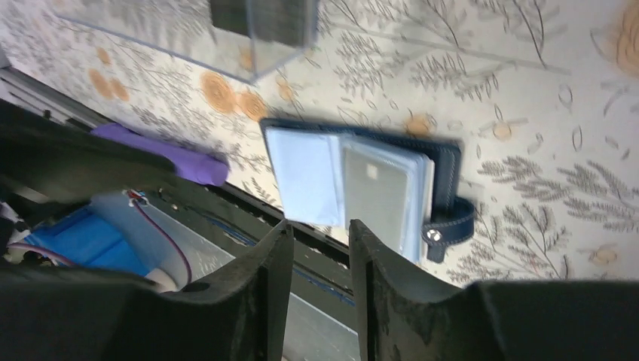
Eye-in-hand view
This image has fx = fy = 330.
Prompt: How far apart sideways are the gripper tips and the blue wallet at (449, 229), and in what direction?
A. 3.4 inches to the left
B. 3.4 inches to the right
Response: B

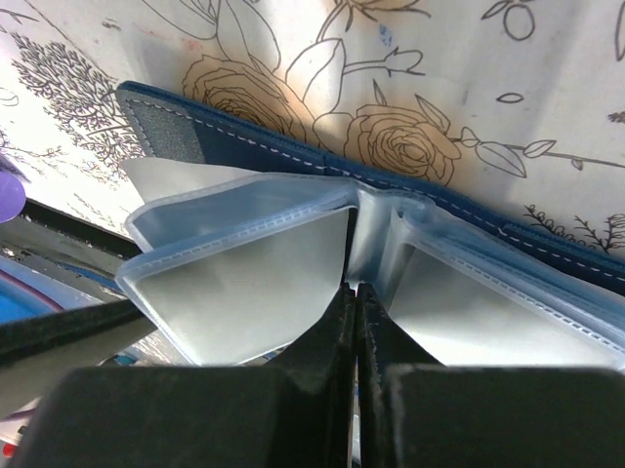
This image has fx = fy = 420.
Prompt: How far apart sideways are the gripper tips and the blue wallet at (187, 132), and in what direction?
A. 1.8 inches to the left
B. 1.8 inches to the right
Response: A

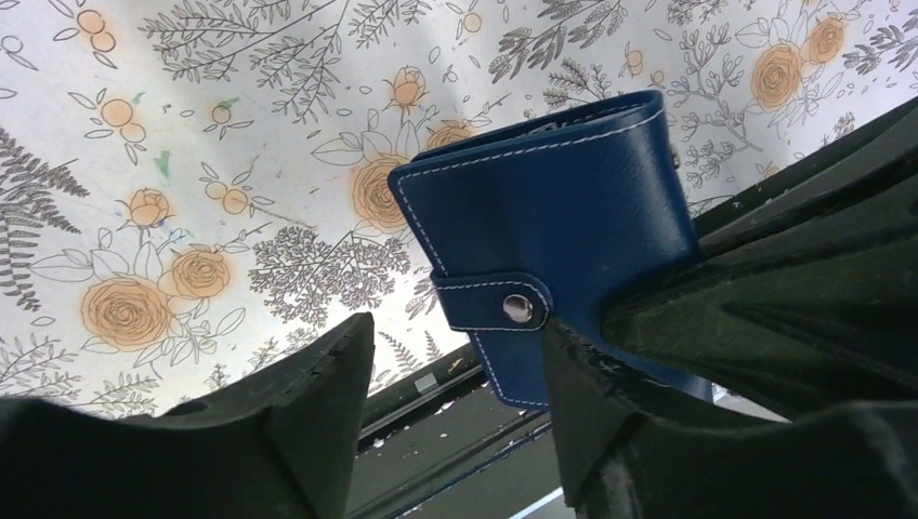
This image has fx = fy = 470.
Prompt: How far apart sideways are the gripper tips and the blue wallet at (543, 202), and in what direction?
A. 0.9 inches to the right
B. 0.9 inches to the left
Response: A

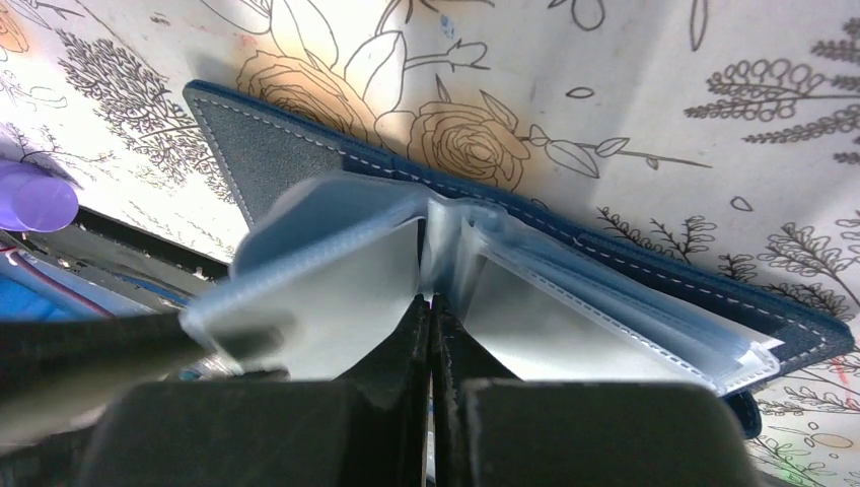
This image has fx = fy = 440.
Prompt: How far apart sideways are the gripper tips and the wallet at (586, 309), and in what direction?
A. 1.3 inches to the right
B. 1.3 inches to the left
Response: A

